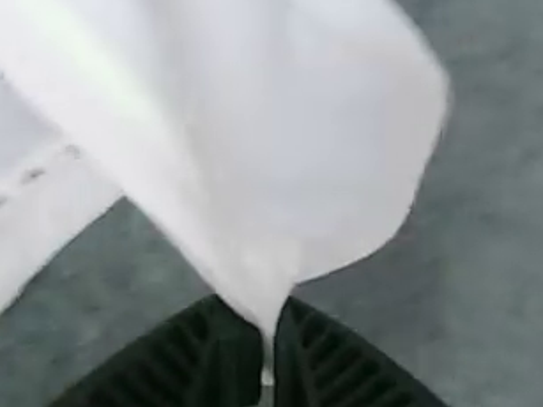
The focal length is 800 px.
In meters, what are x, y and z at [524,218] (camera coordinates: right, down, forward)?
(0.101, 0.006, 0.315)

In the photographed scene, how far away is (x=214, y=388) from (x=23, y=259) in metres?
0.120

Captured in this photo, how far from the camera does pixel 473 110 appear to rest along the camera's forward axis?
11.31 inches

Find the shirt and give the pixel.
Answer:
(177,55)

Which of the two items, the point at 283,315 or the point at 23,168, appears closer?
the point at 283,315

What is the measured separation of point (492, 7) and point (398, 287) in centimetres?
10.7

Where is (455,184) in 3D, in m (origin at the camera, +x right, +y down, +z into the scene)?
(0.069, -0.007, 0.294)

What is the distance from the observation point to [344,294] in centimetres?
28.7

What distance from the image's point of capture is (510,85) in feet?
0.957

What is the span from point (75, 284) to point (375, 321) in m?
0.114

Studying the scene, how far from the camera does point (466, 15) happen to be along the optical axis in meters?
0.273

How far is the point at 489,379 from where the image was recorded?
13.14 inches

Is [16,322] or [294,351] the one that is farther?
[16,322]

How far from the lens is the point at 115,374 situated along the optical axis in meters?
0.108

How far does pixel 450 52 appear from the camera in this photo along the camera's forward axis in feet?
0.902

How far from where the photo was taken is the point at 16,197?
0.209 meters

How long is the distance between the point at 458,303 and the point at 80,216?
158mm

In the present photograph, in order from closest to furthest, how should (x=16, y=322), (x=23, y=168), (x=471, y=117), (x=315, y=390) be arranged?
(x=315, y=390) → (x=23, y=168) → (x=16, y=322) → (x=471, y=117)
